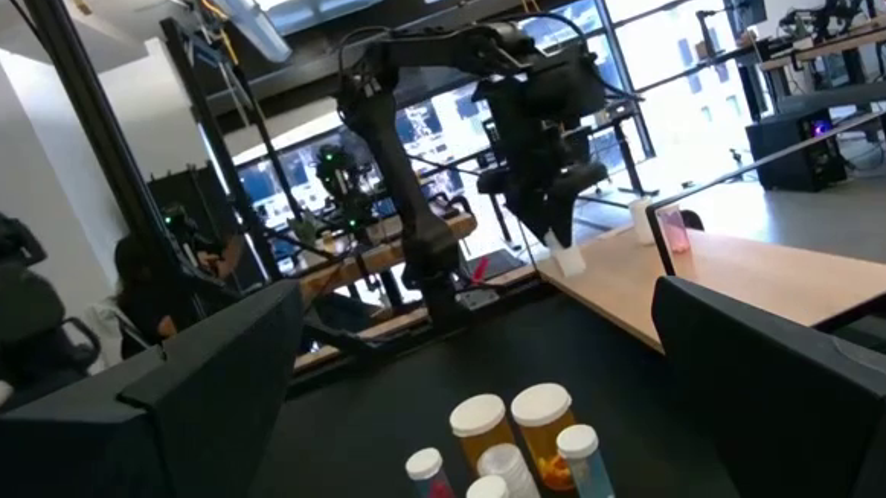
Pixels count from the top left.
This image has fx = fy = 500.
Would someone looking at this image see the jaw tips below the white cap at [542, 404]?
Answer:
No
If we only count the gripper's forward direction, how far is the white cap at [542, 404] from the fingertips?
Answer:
About 20.3cm
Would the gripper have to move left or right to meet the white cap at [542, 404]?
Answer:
Right
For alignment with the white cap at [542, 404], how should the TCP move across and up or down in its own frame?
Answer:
Right: 6.1cm / down: 19.9cm
